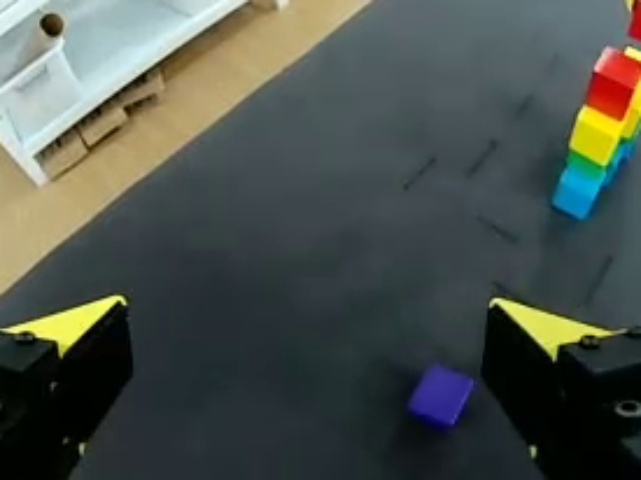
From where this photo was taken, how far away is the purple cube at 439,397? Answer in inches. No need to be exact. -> 11 in.
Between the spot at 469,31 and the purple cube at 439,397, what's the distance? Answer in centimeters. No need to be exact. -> 37 cm.
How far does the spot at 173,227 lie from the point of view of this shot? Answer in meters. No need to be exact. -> 0.39 m.
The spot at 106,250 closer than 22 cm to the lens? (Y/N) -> N.
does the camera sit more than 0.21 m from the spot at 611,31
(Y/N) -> Y.
